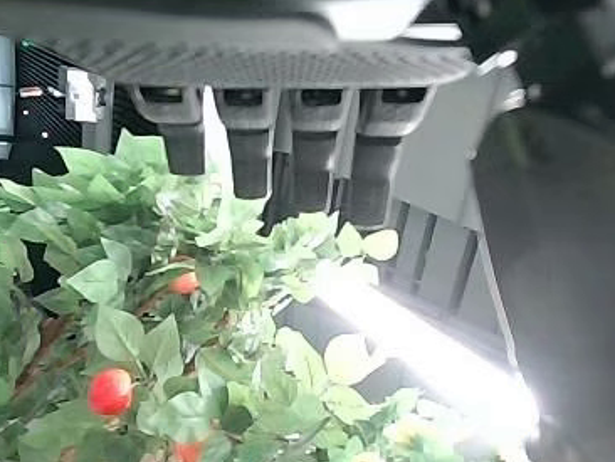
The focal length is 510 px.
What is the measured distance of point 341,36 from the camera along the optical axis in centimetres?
6.7

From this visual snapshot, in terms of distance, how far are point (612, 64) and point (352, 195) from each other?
0.339 ft

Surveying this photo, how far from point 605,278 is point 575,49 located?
31mm

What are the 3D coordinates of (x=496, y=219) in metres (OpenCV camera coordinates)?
(0.030, -0.002, 0.085)

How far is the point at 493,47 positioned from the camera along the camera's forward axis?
0.232 feet

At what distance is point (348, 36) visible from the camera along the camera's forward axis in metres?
0.07

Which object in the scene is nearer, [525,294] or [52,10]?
[52,10]

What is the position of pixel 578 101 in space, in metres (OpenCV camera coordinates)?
(0.035, -0.017, 0.069)

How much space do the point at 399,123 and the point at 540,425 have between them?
0.08 metres

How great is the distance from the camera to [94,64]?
7.3 cm

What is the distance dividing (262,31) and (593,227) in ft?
0.17

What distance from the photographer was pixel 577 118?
0.07m

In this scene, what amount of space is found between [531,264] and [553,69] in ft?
0.10

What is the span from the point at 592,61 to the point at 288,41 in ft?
0.12

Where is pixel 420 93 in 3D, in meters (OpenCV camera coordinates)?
(0.028, -0.034, 0.130)

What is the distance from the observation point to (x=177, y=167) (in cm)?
13.8

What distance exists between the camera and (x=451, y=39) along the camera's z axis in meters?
0.07

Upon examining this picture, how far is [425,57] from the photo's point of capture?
0.08 meters

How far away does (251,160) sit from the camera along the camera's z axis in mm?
159
